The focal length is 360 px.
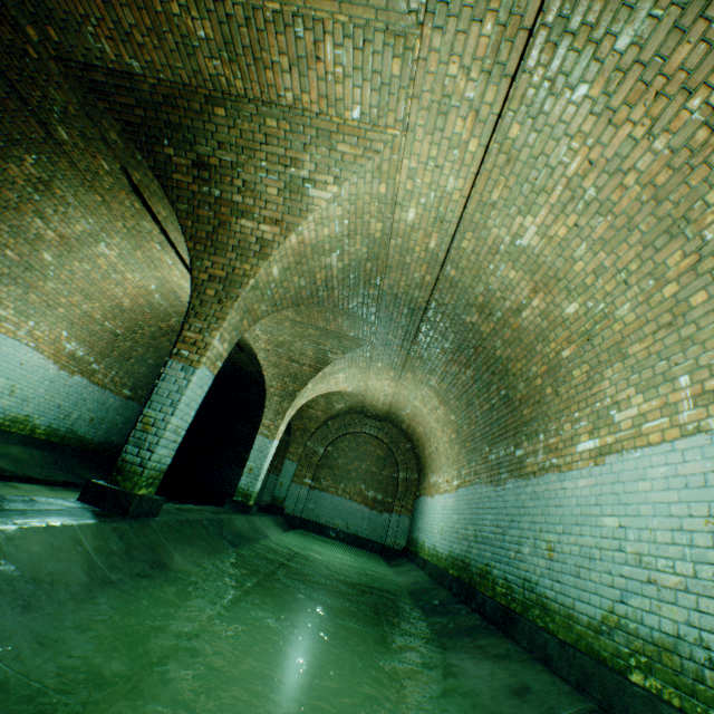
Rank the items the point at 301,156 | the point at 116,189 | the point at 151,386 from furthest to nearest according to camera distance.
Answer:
the point at 151,386, the point at 116,189, the point at 301,156

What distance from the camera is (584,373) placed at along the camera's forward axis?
396 cm

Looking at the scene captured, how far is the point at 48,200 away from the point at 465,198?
6920 millimetres

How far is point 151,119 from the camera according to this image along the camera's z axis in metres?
4.37

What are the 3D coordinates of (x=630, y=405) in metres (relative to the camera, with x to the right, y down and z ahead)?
(2.47, 0.44, 3.22)

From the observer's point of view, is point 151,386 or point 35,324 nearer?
point 35,324

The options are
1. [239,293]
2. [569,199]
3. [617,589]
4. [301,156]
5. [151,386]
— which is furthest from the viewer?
[151,386]

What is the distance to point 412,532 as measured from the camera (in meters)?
12.0

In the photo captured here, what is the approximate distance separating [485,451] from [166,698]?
584cm

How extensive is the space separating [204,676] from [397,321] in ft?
18.7

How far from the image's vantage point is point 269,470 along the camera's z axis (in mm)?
13562

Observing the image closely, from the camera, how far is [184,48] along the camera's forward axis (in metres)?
3.62

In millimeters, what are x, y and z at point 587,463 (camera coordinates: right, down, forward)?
(2361, 1092, 3658)

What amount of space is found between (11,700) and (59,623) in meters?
0.67

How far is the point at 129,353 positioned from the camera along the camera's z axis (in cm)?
1014

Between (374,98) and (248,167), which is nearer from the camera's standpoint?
(374,98)

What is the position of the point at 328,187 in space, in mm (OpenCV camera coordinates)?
(-347, -2060, 4352)

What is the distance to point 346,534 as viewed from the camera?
1292 cm

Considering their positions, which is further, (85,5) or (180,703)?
(85,5)

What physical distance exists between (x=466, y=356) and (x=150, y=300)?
25.8 feet

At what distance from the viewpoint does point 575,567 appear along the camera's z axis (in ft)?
11.3

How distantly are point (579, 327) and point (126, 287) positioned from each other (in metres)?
9.20

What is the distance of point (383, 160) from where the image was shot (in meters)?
4.04
